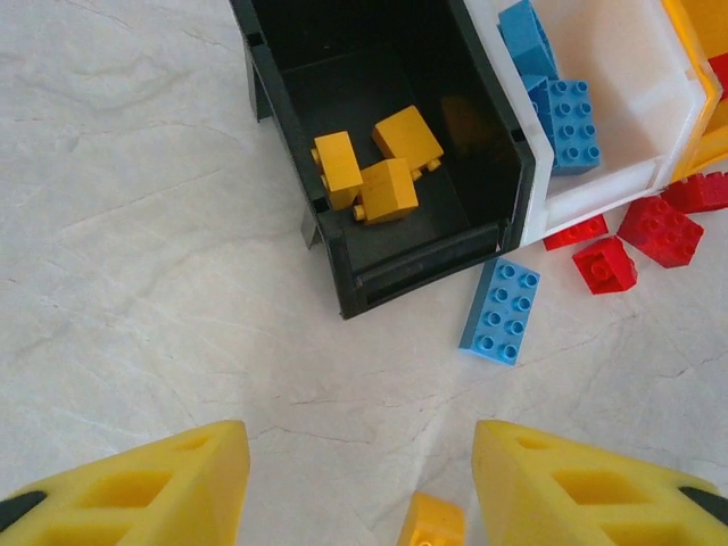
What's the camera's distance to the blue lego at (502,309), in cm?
Approximately 28.4 centimetres.
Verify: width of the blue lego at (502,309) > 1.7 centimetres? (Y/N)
Y.
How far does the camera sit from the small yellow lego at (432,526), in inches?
Roughly 10.2 inches.
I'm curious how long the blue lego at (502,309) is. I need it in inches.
Best guess, 2.5 inches.
